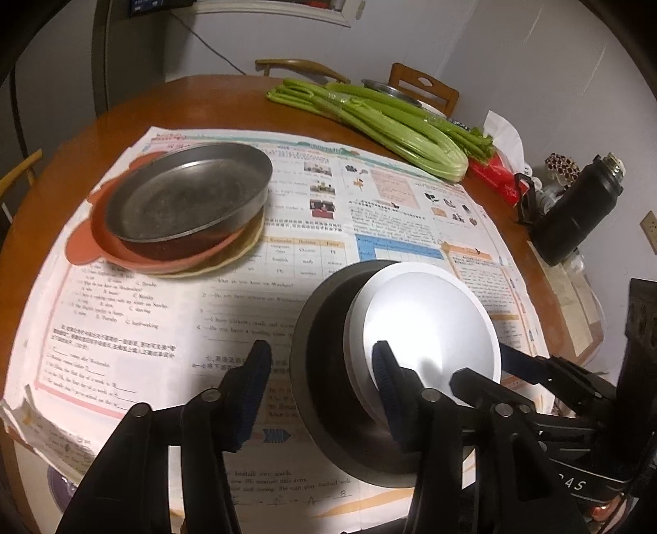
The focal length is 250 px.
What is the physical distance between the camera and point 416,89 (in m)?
0.996

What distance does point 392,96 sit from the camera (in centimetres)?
53.5

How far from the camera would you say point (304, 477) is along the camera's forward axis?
0.393ft

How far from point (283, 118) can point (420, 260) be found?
32.4 cm

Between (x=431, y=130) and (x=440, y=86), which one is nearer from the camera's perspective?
(x=431, y=130)

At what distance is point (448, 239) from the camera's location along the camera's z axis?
28.5 centimetres

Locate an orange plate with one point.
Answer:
(102, 242)

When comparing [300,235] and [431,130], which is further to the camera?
[431,130]

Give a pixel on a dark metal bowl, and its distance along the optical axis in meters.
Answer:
(324, 369), 0.122 meters

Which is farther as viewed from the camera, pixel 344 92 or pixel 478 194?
pixel 344 92

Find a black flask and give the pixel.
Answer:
[574,213]

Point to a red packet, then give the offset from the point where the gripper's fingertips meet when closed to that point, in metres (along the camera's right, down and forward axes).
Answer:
(492,180), offset (0.382, -0.261, 0.317)

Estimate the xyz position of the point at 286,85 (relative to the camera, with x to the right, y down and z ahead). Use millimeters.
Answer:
(-75, -391, 393)

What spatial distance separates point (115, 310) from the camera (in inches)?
5.43

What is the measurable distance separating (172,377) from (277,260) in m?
0.119

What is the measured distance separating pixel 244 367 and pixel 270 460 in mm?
76

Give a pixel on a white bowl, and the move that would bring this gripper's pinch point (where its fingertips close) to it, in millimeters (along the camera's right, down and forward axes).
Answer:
(431,328), offset (73, -2, 29)

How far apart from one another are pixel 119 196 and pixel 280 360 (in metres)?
0.185

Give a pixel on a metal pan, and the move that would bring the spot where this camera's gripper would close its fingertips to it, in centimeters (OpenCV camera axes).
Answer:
(184, 198), offset (-11.4, -10.3, 4.7)

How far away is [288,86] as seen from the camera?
1.273 feet

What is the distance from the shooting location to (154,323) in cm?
14.4

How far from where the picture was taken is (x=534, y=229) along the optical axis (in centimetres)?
39.8

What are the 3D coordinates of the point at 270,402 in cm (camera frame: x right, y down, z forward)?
(-3.3, 7.5, 14.1)
